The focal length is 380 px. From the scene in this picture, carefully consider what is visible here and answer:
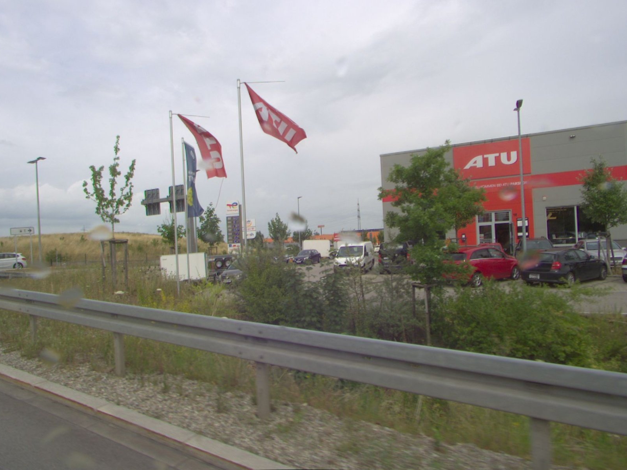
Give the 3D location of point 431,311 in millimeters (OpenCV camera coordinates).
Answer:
(2981, 1890, 9874)

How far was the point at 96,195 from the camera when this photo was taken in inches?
471

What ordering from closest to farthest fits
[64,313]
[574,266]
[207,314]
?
[64,313], [207,314], [574,266]

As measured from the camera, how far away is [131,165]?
1253 cm

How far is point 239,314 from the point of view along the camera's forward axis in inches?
452

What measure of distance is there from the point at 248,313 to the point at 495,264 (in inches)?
457

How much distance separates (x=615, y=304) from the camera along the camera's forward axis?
11817 mm

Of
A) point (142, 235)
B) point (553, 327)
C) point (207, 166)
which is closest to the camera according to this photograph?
point (553, 327)

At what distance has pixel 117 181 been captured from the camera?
12356mm

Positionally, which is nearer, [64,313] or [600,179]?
[64,313]

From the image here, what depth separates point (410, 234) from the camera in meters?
10.7

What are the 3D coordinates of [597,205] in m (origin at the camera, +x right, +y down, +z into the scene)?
(12.79, -1.26, 17.90)

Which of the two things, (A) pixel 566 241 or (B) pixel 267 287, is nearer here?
(B) pixel 267 287

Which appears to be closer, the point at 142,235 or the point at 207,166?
the point at 207,166

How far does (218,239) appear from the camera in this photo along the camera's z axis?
3249cm

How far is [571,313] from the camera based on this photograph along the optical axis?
9790 millimetres

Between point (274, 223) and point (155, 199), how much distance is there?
14305 millimetres

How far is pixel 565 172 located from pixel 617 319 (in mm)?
23503

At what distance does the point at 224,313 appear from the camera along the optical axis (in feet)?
33.5

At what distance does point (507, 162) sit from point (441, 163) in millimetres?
24792

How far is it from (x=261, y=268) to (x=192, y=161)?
39.2ft

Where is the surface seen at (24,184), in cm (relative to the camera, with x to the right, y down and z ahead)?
(-762, -128, 987)

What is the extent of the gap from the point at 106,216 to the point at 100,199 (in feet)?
2.65
